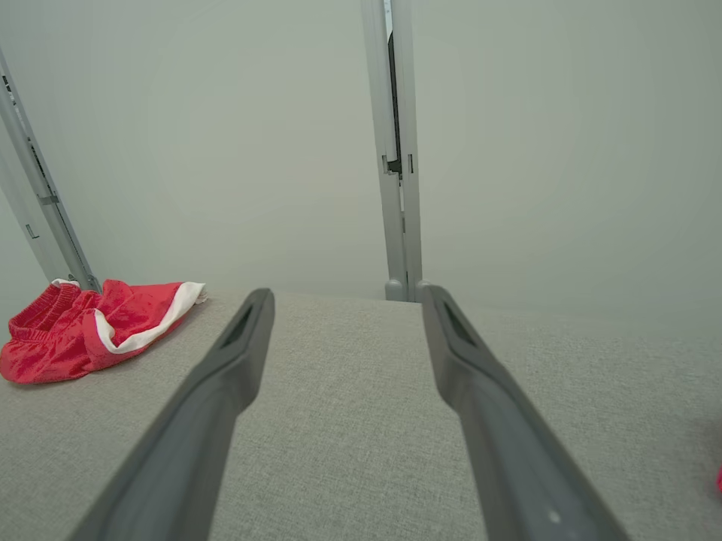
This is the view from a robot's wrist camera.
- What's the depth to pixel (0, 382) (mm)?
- 405 millimeters or so.
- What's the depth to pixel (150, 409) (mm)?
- 327 millimeters or so.
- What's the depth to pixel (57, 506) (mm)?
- 249 millimeters or so.
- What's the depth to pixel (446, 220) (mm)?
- 728 millimeters or so.
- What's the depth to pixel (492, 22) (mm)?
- 576 millimeters or so.
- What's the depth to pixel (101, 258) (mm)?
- 1117 millimeters or so.
